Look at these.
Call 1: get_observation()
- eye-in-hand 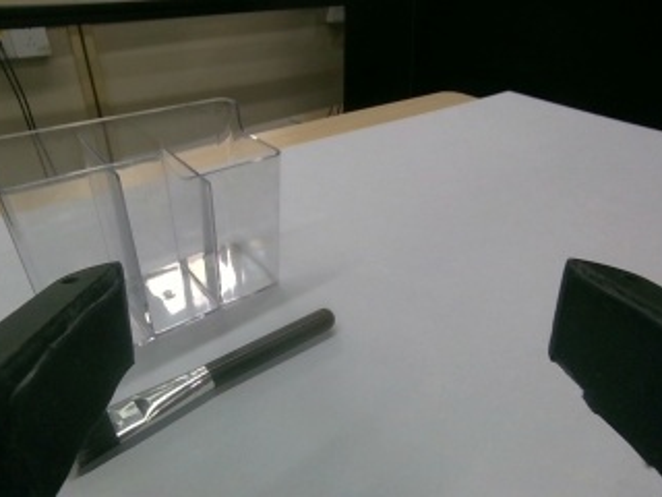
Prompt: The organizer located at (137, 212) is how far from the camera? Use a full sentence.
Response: The organizer located at (137, 212) has a depth from the camera of 18.9 cm.

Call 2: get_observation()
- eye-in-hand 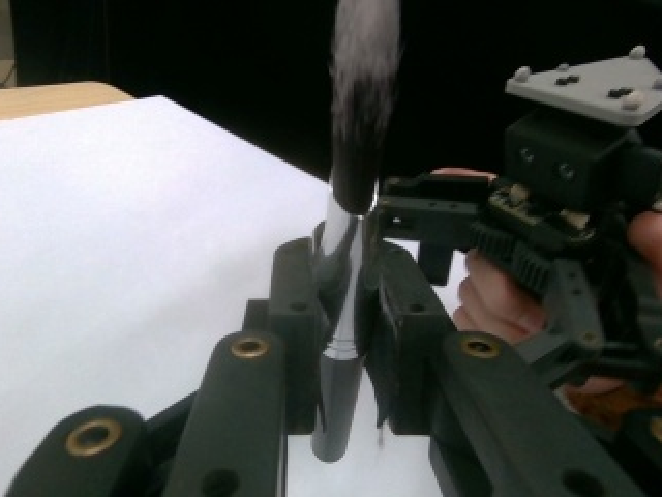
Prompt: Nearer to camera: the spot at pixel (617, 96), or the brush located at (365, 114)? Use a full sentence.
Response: Between the spot at pixel (617, 96) and the brush located at (365, 114), the one more in the foreground is the brush located at (365, 114).

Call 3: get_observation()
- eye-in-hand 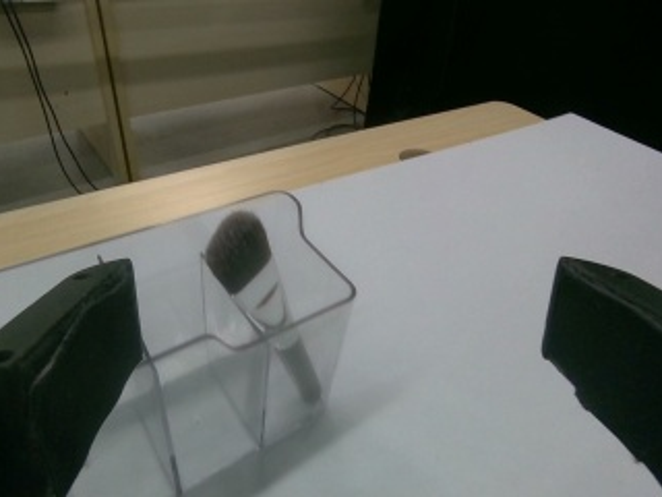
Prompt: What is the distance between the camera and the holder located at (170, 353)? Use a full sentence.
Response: The holder located at (170, 353) lies at roughly 13.1 cm from the camera.

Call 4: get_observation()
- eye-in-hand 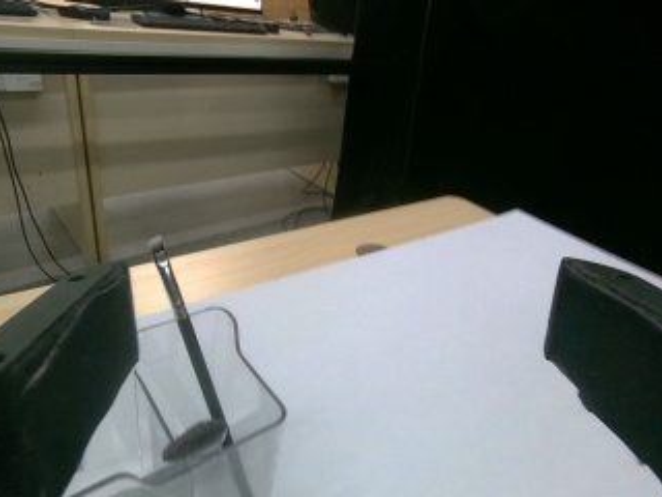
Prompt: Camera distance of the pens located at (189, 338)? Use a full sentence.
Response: In this image, the depth of the pens located at (189, 338) is roughly 19.1 cm.

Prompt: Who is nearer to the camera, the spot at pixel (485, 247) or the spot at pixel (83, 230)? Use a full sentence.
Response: Between the spot at pixel (485, 247) and the spot at pixel (83, 230), the one more in the foreground is the spot at pixel (485, 247).

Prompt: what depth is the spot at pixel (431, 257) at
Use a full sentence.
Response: Seen from the camera, the spot at pixel (431, 257) lies at a depth of 49.4 cm.

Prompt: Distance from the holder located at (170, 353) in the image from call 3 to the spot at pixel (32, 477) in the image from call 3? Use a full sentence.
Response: The segment joining the spot at pixel (32, 477) in the image from call 3 and the holder located at (170, 353) in the image from call 3 has a length of 7.6 cm.

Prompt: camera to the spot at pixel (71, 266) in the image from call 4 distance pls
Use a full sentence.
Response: The distance between the camera and the spot at pixel (71, 266) in the image from call 4 comes out to 144.3 cm.

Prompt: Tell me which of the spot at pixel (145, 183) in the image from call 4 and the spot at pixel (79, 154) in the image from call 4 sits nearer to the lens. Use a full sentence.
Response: Of the spot at pixel (145, 183) in the image from call 4 and the spot at pixel (79, 154) in the image from call 4, the one in front from the camera's view is the spot at pixel (79, 154) in the image from call 4.

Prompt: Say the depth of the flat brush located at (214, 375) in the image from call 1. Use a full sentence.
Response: In camera coordinates, the flat brush located at (214, 375) in the image from call 1 has a depth of 20.5 cm.

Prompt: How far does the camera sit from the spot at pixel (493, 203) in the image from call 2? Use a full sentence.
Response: From the lens, the spot at pixel (493, 203) in the image from call 2 is about 21.6 cm away.

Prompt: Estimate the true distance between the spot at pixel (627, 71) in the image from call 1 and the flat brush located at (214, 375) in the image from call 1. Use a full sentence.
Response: The distance of the spot at pixel (627, 71) in the image from call 1 from the flat brush located at (214, 375) in the image from call 1 is about 112.8 cm.

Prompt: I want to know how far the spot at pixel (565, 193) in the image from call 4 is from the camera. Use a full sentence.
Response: The camera sees the spot at pixel (565, 193) in the image from call 4 at a depth of 111.2 cm.

